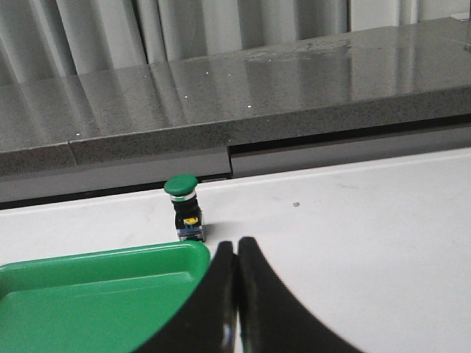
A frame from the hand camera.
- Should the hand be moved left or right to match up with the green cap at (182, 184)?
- left
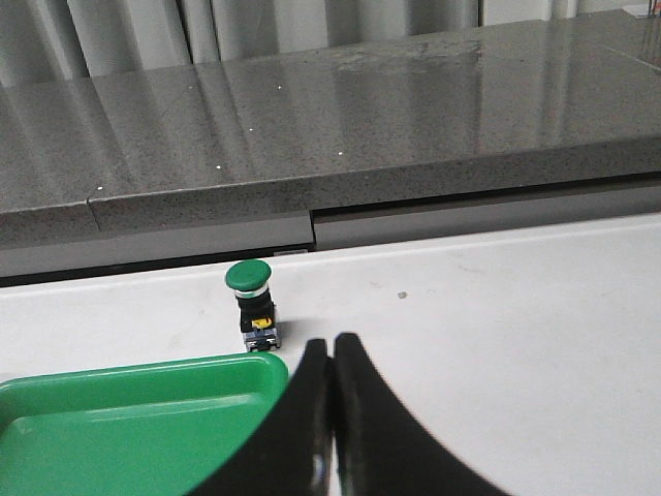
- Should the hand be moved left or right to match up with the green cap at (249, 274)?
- left
